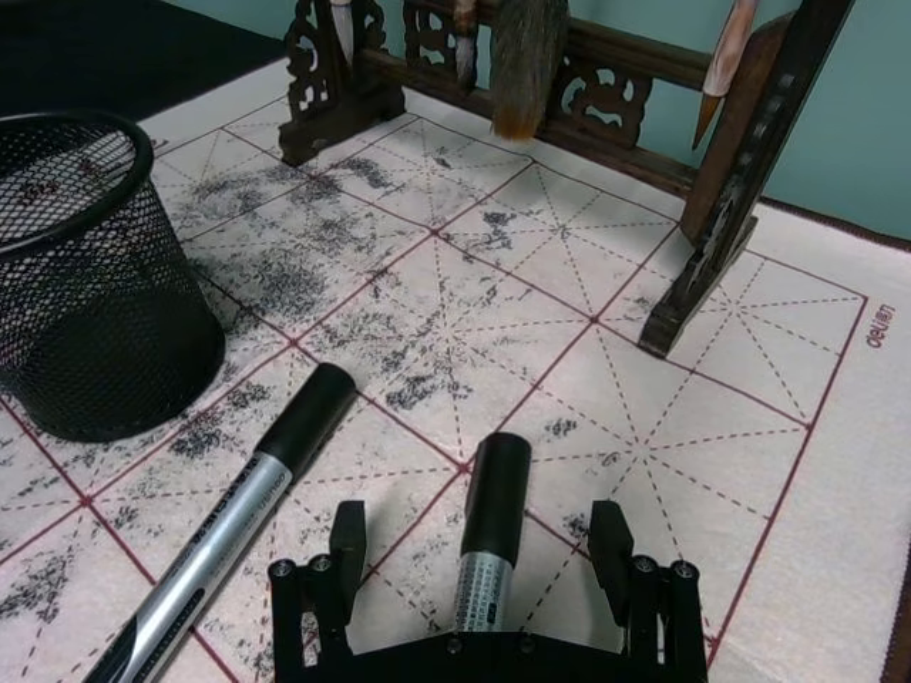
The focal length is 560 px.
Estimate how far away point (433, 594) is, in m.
0.18
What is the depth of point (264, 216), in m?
0.32
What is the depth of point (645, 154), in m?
0.25
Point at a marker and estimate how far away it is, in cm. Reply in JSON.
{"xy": [305, 426], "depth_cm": 20.9}
